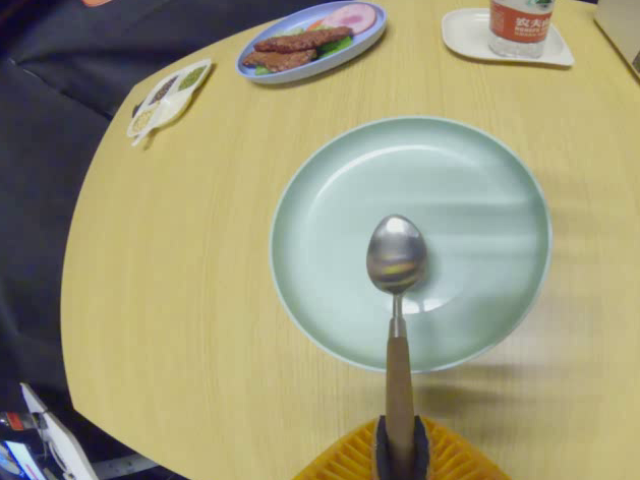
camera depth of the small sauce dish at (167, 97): 451mm
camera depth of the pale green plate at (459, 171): 228mm
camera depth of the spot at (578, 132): 204mm
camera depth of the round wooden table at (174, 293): 317mm
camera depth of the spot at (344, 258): 243mm
